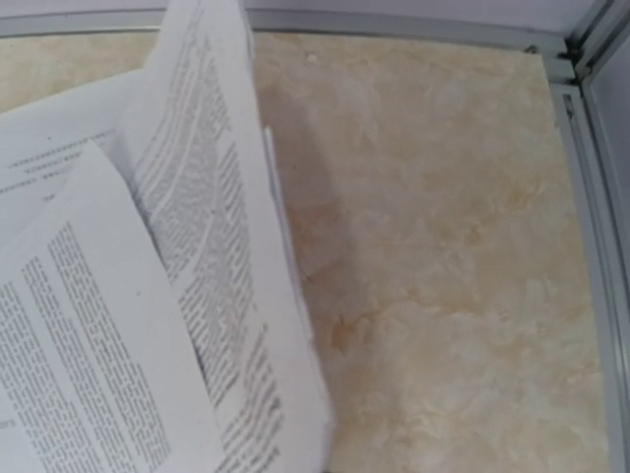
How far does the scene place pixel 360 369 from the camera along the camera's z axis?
0.297 metres

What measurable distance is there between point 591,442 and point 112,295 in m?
0.322

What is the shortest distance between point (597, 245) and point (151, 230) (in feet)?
1.018

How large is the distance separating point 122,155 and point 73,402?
165 millimetres

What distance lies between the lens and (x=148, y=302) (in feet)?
0.984

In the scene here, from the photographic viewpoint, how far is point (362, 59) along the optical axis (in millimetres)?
379

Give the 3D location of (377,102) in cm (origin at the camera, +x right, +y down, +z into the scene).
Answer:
(5.0, -9.9, 36.4)

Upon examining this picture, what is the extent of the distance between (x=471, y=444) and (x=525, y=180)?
0.621 feet

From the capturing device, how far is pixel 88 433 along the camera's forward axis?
272mm

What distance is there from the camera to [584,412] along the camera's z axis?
0.966ft

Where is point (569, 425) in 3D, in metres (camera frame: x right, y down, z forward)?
(0.167, 0.121, 0.291)

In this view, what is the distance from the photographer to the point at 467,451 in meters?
0.283

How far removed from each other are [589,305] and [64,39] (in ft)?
1.479

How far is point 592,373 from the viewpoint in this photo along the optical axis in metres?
0.303

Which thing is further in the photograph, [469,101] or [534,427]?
[469,101]

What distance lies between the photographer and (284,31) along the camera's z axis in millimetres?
390

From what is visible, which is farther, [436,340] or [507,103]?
[507,103]

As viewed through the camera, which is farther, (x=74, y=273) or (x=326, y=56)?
(x=326, y=56)

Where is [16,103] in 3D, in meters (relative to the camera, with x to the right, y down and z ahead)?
(-0.227, -0.103, 0.349)

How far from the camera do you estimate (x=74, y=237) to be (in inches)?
12.34

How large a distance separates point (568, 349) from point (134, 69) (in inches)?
14.66
